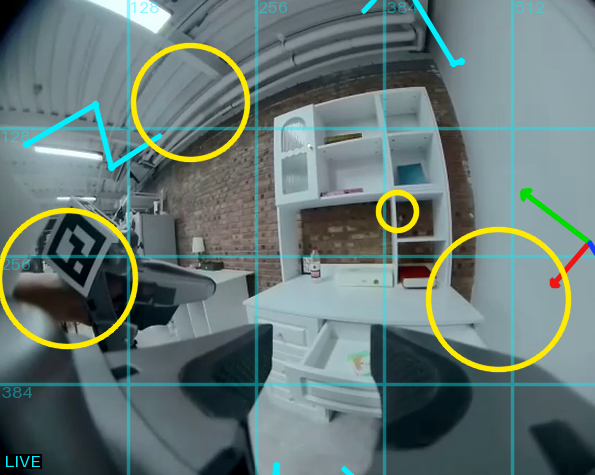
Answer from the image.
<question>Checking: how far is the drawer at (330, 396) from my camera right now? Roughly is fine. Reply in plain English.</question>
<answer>The drawer at (330, 396) is at a depth of 0.3 meters.</answer>
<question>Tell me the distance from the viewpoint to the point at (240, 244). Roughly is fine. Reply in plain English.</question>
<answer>The estimated depth of the point at (240, 244) from the camera is 1.7 meters.</answer>
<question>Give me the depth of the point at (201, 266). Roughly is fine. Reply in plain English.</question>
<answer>The point at (201, 266) sits 1.8 meters from the camera.</answer>
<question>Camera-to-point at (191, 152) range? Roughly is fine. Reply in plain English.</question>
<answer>Relative to the camera, the point at (191, 152) sits at a depth of 2.2 meters.</answer>
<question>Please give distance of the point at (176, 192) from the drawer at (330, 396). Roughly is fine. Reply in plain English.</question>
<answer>A straight line from the point at (176, 192) to the drawer at (330, 396) would be 3.1 meters long.</answer>
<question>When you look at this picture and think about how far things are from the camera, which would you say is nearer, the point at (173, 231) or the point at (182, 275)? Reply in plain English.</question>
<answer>Between the point at (173, 231) and the point at (182, 275), the lens is nearest to the point at (182, 275).</answer>
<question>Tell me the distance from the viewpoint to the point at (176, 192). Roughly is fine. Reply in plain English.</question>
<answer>Along the camera's viewing axis, the point at (176, 192) is 2.4 meters out.</answer>
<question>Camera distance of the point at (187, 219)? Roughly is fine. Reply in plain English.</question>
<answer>The distance from the camera to the point at (187, 219) is 2.2 meters.</answer>
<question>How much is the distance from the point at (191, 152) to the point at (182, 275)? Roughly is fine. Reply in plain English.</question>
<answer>The distance of the point at (191, 152) from the point at (182, 275) is about 2.8 meters.</answer>
